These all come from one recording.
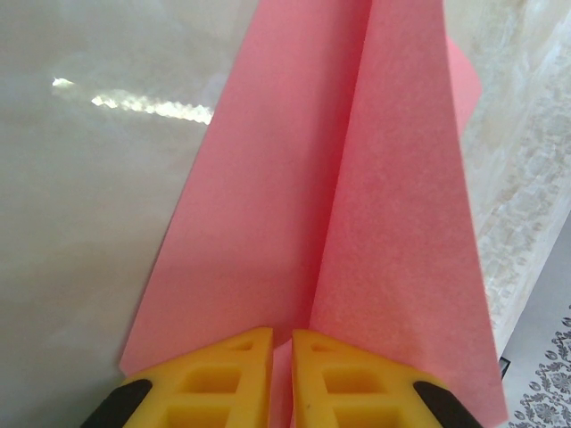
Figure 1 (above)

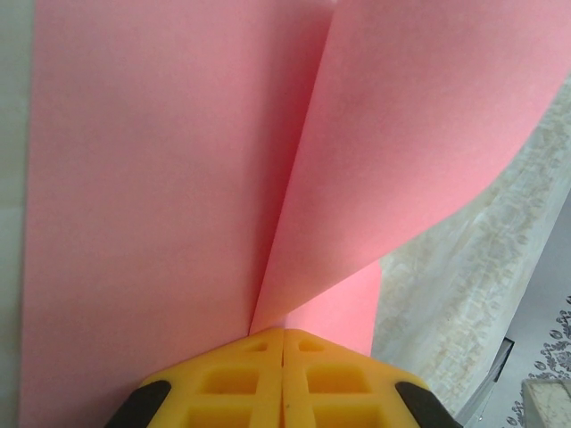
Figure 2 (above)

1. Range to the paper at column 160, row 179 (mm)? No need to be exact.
Around 55mm.
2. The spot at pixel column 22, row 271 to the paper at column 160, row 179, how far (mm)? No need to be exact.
About 22mm, straight-line.
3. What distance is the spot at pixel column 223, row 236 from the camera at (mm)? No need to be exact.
Close to 68mm.
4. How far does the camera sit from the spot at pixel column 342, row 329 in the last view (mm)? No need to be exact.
Its depth is about 114mm.
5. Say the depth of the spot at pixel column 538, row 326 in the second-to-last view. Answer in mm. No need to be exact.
It's 538mm away.
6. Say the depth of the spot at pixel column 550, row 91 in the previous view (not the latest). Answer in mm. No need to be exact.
186mm.
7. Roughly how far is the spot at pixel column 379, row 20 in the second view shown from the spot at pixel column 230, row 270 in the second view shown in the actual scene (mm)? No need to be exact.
55mm or so.
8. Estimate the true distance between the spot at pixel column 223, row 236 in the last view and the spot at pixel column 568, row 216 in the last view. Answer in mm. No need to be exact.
It's about 577mm.
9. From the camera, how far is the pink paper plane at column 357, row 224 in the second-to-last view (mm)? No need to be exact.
It's 82mm away.
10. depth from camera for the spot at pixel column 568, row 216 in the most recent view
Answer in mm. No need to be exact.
Approximately 477mm.
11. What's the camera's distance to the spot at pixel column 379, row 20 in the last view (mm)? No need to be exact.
62mm or so.
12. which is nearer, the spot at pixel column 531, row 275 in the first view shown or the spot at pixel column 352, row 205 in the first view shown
That would be the spot at pixel column 352, row 205 in the first view shown.
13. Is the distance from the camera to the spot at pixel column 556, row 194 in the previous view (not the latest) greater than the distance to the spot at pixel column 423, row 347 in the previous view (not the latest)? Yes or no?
Yes
